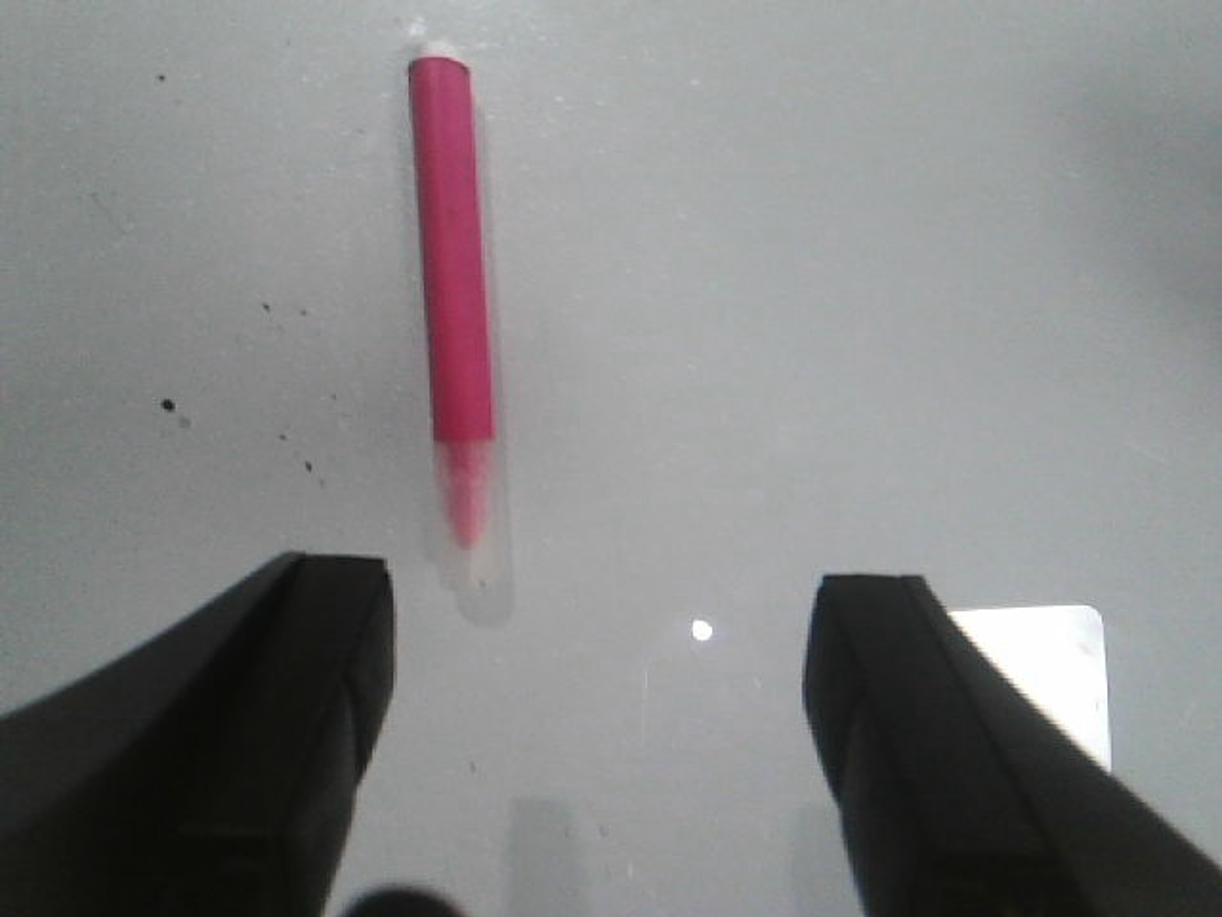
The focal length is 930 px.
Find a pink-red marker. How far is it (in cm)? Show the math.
Location: (443, 109)
Edge pixels: (426, 299), (485, 295)
Apparent size = √((485 - 426)² + (299 - 295)²) = 59 px
Actual size ≈ 1.5 cm
Depth = focal length × actual size / apparent size = 930 × 1.5 / 59 = 23.6 cm
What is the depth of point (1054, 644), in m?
0.245
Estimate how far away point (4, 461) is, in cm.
24.6
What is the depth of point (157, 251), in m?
0.250
